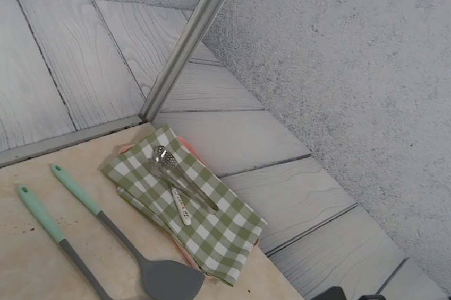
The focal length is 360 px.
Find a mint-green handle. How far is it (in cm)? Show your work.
Position in the image: (58, 170)
Opposite edges: (51, 164), (100, 212)
Size in pixels = √((100 - 51)² + (212 - 164)²) = 69 px
True size ≈ 11.2 cm
Distance from the camera = focal length · true size / size in pixels = 360 · 11.2 / 69 = 58.4 cm
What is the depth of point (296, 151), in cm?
72.1
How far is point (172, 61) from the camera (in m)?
0.759
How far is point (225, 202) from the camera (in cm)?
77.8
